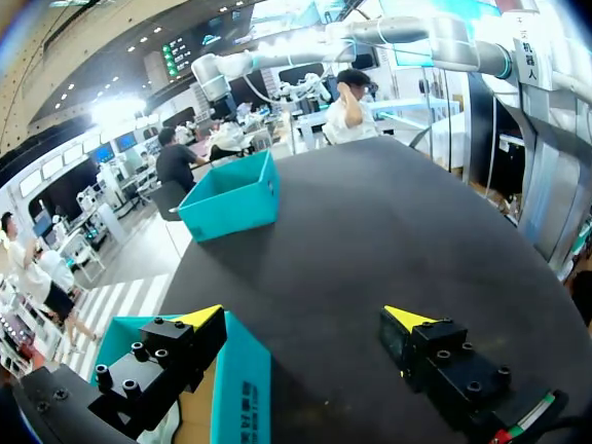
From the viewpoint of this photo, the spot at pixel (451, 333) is 5.7 centimeters away.
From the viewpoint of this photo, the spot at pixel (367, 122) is 131.5 centimeters away.
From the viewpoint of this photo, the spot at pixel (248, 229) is 67.8 centimeters away.
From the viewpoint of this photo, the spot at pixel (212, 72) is 61.8 centimeters away.
